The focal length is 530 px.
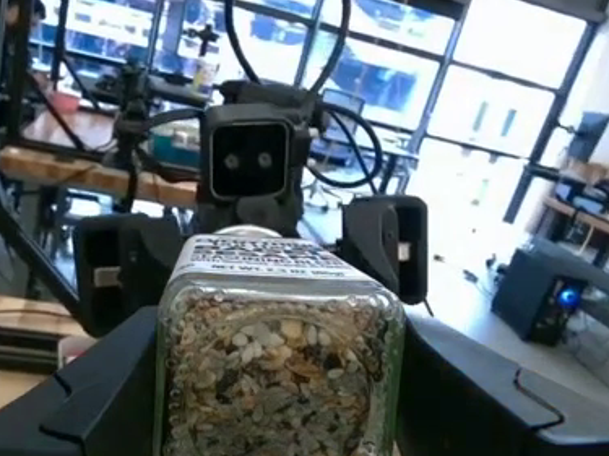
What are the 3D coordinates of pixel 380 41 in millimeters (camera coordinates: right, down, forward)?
(641, -1617, 4781)

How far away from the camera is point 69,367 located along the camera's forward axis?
0.236ft

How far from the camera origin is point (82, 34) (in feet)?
13.13

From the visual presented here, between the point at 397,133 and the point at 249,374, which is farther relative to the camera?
the point at 397,133

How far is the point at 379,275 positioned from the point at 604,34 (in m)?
5.65

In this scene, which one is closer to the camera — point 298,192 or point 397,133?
point 298,192

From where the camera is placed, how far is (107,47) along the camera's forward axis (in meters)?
4.04

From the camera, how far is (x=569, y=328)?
11.732 ft

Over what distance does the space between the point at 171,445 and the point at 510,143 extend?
549.8cm

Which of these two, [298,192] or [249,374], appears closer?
[249,374]

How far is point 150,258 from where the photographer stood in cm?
23.9

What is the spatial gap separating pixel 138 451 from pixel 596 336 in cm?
395.7

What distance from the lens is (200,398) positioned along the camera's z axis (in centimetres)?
8.8

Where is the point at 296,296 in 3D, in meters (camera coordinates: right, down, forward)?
(-0.002, 0.011, 0.090)

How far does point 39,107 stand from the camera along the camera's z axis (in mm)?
1947

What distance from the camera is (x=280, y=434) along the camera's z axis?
0.296 ft

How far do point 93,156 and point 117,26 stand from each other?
2.85m

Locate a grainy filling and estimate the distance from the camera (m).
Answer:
(272, 385), 0.089 m
